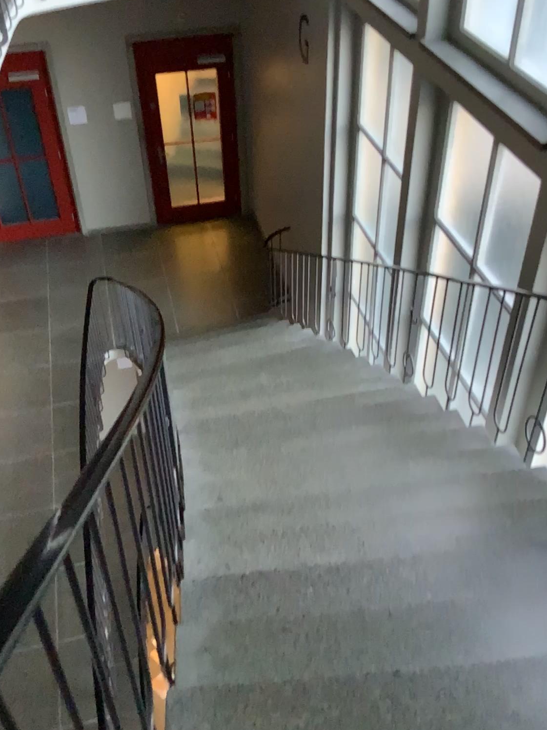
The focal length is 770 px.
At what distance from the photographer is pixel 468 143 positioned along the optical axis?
4498mm

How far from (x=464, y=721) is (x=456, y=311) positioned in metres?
2.86

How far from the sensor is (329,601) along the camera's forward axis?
2.48 meters

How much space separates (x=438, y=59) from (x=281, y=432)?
2353 millimetres

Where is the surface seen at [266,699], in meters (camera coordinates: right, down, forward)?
(-0.02, 0.85, 1.97)

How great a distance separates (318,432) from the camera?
4297 mm

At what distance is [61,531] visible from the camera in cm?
111

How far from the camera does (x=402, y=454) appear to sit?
3.84m

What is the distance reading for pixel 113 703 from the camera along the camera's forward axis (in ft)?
4.46

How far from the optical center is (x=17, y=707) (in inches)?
38.2

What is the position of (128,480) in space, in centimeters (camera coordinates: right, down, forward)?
(-31, 24, 164)

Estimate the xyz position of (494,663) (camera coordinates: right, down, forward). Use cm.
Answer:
(59, 80, 206)

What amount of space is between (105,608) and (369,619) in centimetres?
117

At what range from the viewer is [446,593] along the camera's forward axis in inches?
96.7

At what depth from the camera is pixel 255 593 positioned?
256 cm
